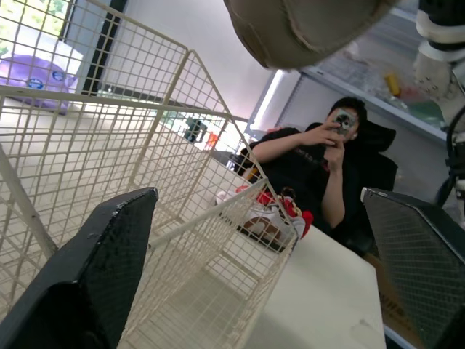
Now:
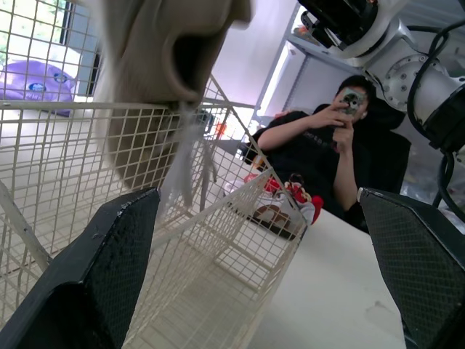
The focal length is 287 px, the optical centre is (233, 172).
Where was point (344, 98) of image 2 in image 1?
[337, 118]
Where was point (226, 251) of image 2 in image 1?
[215, 259]
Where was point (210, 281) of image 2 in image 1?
[199, 287]
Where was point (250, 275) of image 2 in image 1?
[239, 284]
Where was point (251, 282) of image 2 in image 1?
[239, 291]
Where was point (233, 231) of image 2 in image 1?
[224, 239]
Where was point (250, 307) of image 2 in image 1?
[238, 316]
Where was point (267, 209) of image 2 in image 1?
[258, 221]
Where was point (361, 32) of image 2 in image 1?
moved
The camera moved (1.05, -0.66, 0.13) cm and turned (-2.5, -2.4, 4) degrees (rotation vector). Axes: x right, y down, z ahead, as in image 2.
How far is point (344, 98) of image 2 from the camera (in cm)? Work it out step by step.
In image 1: (337, 118)
Lens distortion: small
Without the rotation = (337, 118) rotated by (2.5, 2.4, -4) degrees = (347, 96)
Parallax in x = 347 - 344 = 3 px, too small to triangulate
Depth ≈ 106.2 cm
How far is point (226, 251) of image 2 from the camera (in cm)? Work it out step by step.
In image 1: (215, 259)
Lens distortion: small
Without the rotation = (215, 259) rotated by (2.5, 2.4, -4) degrees = (233, 246)
Parallax in x = 233 - 226 = 7 px, too small to triangulate
Depth ≈ 38.0 cm
